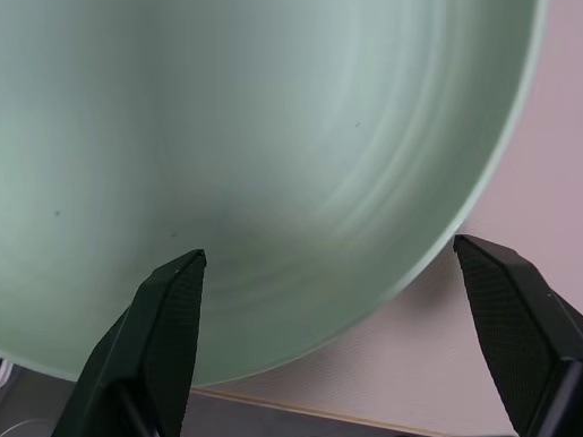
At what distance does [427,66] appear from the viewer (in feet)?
0.425

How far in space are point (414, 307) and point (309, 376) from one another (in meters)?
0.041

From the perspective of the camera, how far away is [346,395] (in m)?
0.142

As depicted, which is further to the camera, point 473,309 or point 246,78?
point 246,78

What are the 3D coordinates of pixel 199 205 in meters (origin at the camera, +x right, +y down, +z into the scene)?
(-0.029, -0.004, 0.141)

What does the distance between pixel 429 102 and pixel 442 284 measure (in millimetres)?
56

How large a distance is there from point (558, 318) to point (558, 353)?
0.40 inches

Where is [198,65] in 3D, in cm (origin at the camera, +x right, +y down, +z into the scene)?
(-2.8, -4.6, 13.8)

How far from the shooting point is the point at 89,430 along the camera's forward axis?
68mm

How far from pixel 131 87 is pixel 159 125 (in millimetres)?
14

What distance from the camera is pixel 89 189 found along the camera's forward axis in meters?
0.144

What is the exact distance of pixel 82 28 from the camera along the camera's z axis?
0.140m

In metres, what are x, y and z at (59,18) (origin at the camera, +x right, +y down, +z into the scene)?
(-0.072, -0.062, 0.141)

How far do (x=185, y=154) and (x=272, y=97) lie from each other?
0.106 feet

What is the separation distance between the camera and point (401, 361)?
0.457ft

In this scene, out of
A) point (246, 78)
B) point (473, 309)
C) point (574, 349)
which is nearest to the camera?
point (574, 349)

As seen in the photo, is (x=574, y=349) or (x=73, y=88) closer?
(x=574, y=349)

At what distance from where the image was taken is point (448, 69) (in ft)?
0.414

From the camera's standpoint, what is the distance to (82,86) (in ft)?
0.466

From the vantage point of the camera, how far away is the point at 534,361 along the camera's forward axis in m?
0.084

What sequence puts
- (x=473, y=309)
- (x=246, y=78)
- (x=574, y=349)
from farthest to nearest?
(x=246, y=78), (x=473, y=309), (x=574, y=349)

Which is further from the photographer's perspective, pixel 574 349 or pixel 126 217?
pixel 126 217

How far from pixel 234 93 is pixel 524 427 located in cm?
11.4
